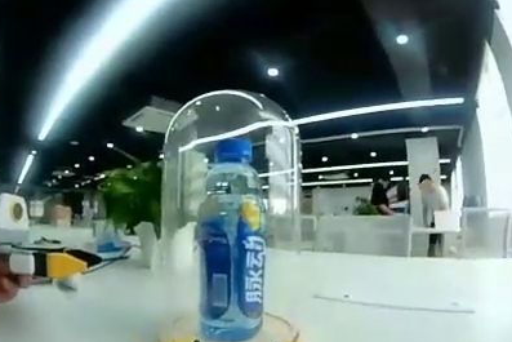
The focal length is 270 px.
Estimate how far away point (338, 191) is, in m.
4.994
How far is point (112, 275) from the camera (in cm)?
60.0
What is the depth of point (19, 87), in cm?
260.9
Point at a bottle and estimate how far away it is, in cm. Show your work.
Pixel: (232, 216)
Opposite edges: (199, 240), (265, 240)
Apparent size = 265 - 199 = 66 px
True size: about 6.6 cm
Depth = focal length * true size / apparent size = 270 * 6.6 / 66 = 27.0 cm
